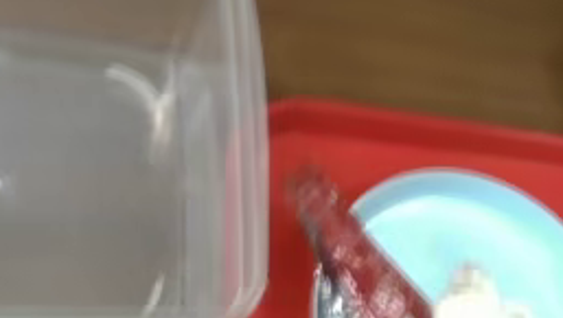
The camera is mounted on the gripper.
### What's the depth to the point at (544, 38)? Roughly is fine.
52 centimeters

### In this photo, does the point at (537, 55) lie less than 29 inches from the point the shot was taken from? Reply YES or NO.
YES

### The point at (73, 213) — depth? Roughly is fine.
34 centimeters

